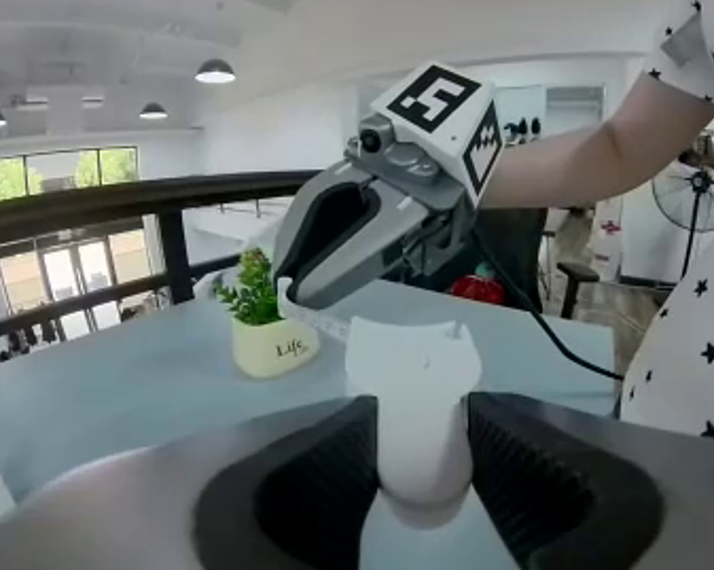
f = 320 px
Find a white tape measure. Give the pixel, then the depth in centimetres.
x=416, y=390, 11.0 cm

